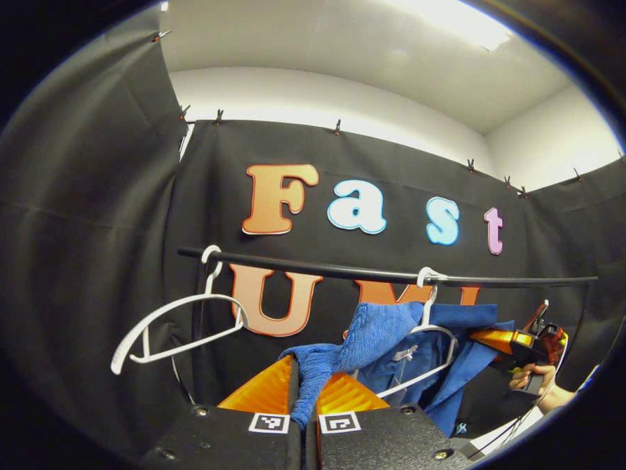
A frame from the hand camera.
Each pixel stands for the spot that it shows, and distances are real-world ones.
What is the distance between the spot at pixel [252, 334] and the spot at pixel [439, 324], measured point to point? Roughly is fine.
approximately 655 millimeters
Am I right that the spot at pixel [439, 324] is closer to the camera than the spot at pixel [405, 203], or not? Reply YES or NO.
YES
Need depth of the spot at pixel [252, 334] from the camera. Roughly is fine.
approximately 699 millimeters
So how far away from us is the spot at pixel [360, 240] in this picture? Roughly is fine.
approximately 783 millimeters
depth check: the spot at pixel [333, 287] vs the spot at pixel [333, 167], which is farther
the spot at pixel [333, 167]
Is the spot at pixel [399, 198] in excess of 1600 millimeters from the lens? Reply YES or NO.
NO
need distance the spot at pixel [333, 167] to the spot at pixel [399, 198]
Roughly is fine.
approximately 298 millimeters
